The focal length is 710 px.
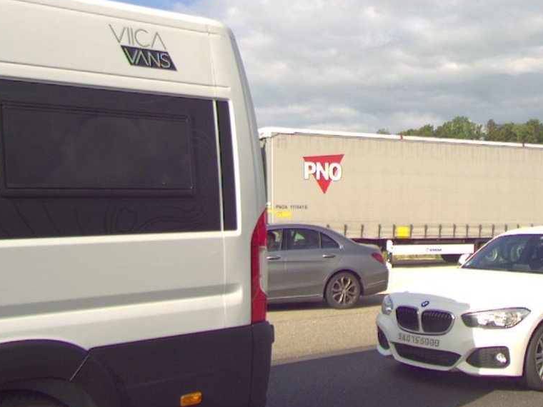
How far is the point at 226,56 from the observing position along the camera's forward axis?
380 cm

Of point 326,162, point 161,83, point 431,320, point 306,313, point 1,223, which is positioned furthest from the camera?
point 326,162

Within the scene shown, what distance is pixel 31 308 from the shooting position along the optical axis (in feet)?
10.1

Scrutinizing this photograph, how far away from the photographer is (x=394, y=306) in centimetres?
659

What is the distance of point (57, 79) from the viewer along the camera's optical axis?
128 inches

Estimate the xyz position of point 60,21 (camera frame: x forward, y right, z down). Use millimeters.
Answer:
(3300, -944, -791)

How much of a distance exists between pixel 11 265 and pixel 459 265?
210 inches

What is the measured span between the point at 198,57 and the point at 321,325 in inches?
262

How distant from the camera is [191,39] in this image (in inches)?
146

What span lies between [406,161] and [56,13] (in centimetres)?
1961

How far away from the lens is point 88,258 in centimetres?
324

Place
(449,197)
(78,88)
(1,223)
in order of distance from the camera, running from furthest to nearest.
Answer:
1. (449,197)
2. (78,88)
3. (1,223)

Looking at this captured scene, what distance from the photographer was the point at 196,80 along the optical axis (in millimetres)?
3658

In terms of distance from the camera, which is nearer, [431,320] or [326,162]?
[431,320]

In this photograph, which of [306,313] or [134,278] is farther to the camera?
[306,313]

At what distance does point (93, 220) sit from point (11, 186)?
1.22 feet

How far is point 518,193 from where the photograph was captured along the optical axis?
23.7 m

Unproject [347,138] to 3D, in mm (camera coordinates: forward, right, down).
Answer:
(21436, 2343, -1901)

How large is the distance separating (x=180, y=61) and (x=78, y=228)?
3.19 ft

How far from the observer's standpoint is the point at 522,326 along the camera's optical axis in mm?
5827

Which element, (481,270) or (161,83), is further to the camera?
(481,270)

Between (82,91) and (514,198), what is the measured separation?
73.3 feet

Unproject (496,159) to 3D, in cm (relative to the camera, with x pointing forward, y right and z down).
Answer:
(2346, 763, -142)
